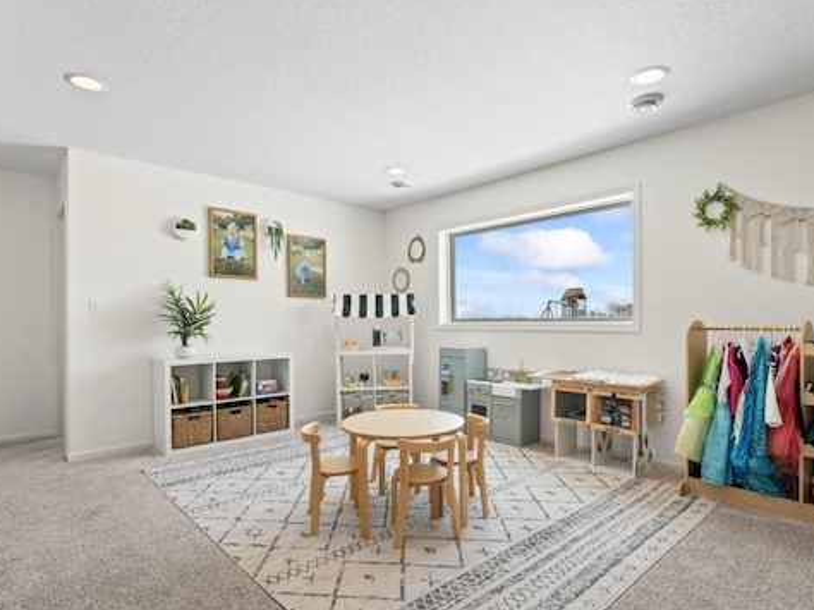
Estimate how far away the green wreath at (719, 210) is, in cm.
333.3
